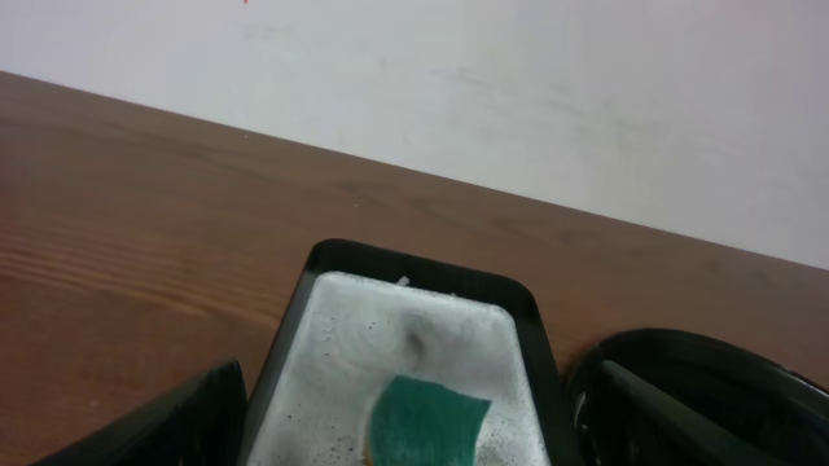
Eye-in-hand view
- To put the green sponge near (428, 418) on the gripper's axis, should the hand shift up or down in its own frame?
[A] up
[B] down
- [B] down
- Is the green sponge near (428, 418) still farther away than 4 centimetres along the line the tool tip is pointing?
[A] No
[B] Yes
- [B] Yes
